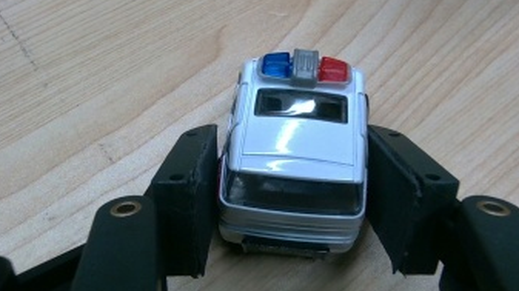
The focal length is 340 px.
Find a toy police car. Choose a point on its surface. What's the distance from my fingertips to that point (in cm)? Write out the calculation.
Where the fingertips would meet: at (284, 150), depth ≈ 10.8 cm
Toy police car: at (293, 170), depth ≈ 7.9 cm
Ahead = object depth - fingertip depth = 7.9 - 10.8 = -2.9 cm
Right of the fingertips ≈ 0.1 cm
Down from the fingertips ≈ 0.6 cm
Distance = √(ahead² + right² + down²) = √((-2.9)² + 0.1² + 0.6²) = 3.0 cm
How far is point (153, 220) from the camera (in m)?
0.067
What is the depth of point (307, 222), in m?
0.081
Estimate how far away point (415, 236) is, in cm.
7.4
